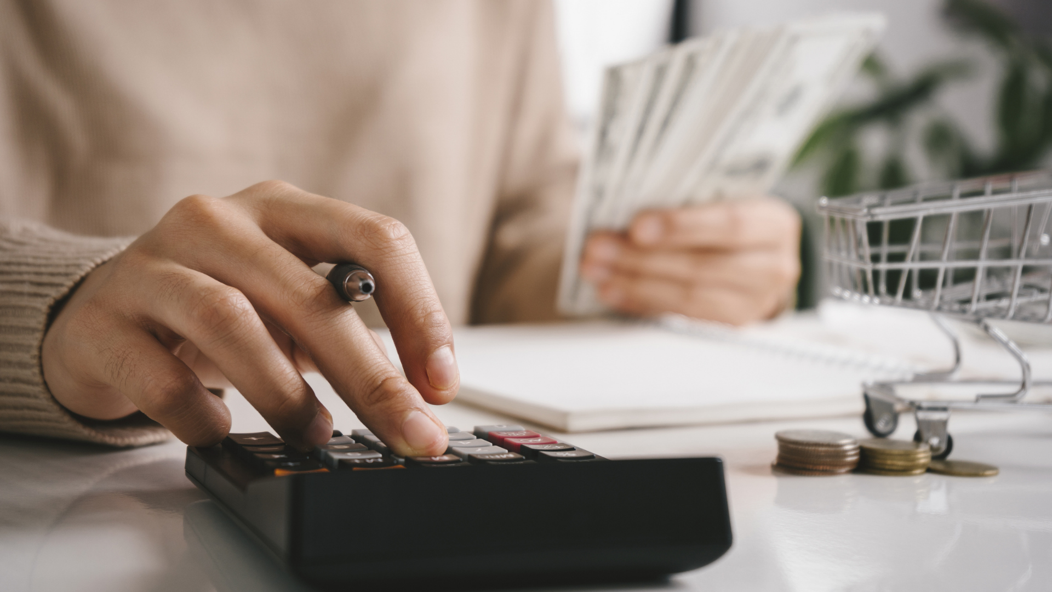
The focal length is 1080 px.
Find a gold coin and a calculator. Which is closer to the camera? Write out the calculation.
Gold coin: pixel (815, 437), depth ≈ 38.5 cm
Calculator: pixel (468, 509), depth ≈ 26.1 cm
Depths: 26.1 < 38.5
Closer: calculator
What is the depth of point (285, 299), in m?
0.330
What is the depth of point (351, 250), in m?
0.342
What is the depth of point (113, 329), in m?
0.348
